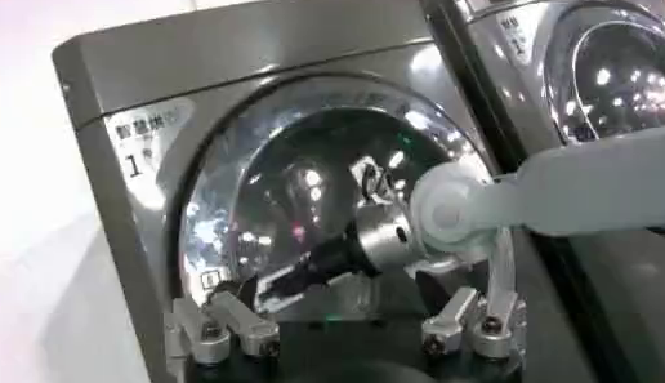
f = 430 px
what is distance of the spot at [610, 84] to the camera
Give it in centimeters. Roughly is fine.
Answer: 101
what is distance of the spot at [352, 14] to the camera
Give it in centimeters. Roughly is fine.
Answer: 77
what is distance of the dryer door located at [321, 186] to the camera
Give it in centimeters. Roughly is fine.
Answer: 68
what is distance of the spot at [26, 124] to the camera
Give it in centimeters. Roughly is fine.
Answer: 126
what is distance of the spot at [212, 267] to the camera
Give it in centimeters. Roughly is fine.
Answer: 56
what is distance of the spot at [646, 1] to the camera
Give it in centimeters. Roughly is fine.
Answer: 109
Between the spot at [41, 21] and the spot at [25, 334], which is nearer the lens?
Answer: spot at [25, 334]
